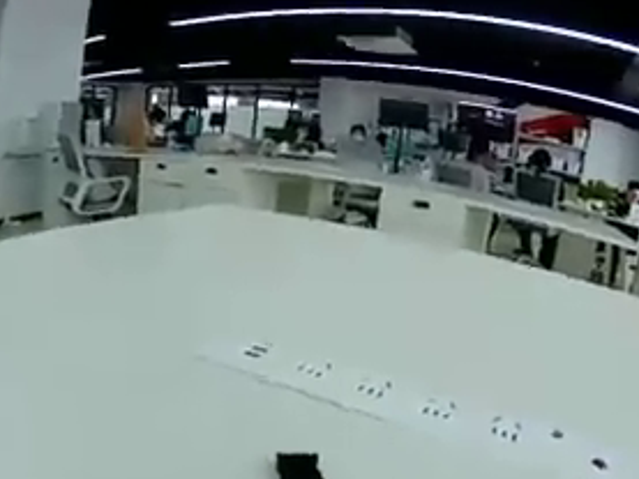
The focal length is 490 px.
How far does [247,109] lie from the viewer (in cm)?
515.5

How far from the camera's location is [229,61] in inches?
203.68

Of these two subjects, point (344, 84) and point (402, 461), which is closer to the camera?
point (402, 461)

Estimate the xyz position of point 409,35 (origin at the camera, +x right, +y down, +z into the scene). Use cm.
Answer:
(104.4, -245.3, 530.0)

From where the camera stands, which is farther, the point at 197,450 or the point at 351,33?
the point at 351,33

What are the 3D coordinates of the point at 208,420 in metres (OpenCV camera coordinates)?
(-0.062, 0.099, 0.248)

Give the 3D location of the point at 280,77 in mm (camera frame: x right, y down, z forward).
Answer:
(-417, -1818, 5135)

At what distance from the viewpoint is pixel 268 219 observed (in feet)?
3.089

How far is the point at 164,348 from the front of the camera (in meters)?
0.332

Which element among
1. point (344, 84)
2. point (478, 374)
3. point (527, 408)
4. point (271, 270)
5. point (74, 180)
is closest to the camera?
point (527, 408)

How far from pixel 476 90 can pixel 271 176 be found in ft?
11.533

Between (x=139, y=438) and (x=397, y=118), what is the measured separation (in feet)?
15.647

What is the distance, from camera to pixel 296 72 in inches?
201.11

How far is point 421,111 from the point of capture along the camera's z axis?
4699 mm

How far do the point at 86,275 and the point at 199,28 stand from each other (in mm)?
5445

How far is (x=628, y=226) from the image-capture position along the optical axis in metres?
3.758

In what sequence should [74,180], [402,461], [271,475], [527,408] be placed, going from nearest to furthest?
[271,475]
[402,461]
[527,408]
[74,180]

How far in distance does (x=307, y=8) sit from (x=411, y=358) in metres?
4.998

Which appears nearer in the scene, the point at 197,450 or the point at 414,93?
the point at 197,450

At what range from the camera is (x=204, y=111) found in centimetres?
518.0

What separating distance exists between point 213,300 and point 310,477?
0.895ft

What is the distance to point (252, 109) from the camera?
5.149m

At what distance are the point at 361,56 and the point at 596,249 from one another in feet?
10.472
